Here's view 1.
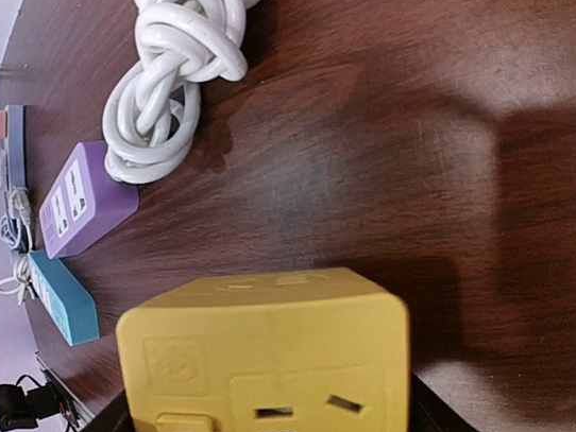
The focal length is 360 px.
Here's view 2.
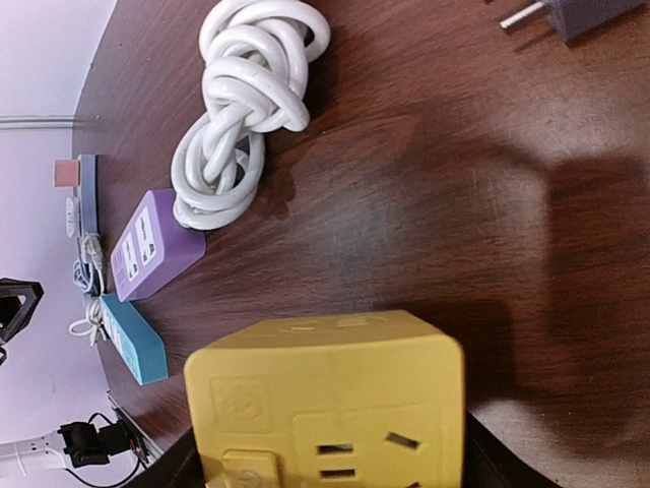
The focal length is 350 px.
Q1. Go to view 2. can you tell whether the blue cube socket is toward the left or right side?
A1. left

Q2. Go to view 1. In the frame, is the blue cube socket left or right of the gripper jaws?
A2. left

